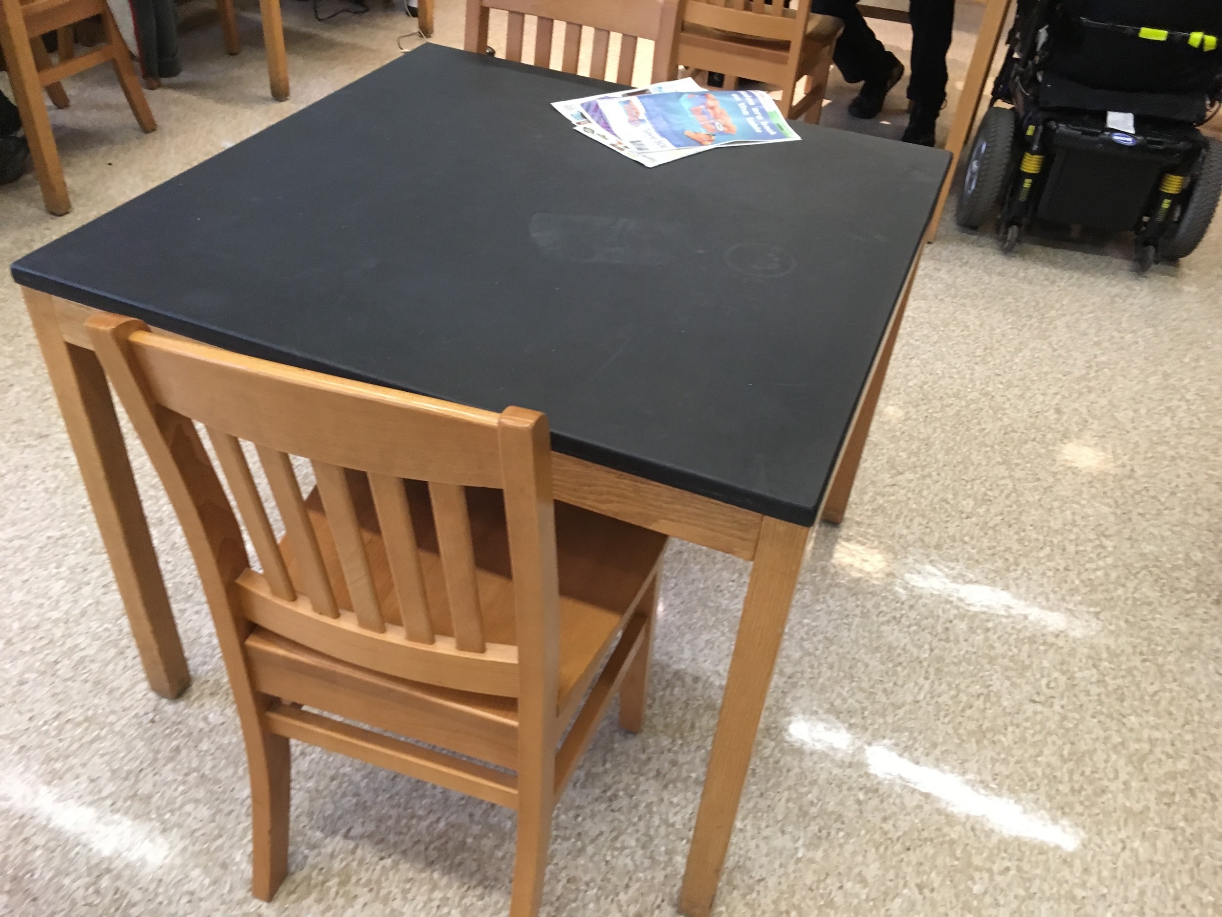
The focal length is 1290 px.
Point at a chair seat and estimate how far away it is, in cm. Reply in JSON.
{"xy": [583, 617], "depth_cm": 149.3}
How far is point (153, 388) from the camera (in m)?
1.18
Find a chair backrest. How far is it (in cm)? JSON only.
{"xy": [352, 502], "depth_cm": 123.3}
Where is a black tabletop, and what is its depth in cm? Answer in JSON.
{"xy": [540, 273], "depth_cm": 153.0}
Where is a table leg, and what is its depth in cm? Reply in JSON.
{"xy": [114, 498], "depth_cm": 166.1}
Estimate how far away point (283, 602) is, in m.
1.38
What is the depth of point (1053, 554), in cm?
222.7
